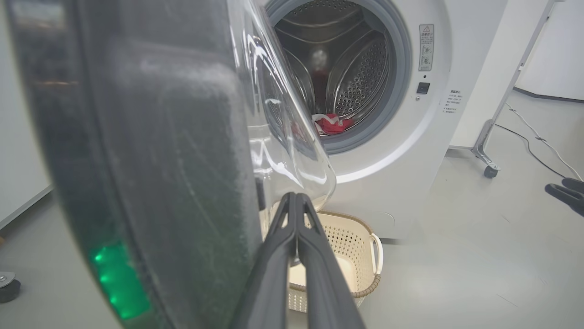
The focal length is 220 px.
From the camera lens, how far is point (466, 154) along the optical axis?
1185mm

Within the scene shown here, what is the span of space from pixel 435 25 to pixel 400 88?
4.53 inches

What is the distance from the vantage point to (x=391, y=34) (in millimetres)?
407

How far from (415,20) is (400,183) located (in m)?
0.35

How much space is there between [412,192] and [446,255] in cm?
37.6

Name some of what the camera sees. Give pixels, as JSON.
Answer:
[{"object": "cable", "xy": [540, 138]}, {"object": "door", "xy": [159, 137]}, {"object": "caster", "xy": [489, 171]}]

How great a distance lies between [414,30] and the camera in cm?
38.9

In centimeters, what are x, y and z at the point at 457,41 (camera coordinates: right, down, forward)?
(29.1, -23.5, 38.1)

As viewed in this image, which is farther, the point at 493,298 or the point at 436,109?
the point at 493,298

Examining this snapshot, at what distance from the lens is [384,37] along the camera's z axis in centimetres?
44.9

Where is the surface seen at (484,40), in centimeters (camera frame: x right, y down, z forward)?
(33.1, -23.1, 36.8)

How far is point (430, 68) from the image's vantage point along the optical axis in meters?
0.42

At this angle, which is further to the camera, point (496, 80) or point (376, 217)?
point (496, 80)

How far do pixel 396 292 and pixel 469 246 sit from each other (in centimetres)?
42.2

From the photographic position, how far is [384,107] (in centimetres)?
47.8

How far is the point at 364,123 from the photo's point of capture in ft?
1.69

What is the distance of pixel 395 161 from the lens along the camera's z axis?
521 mm
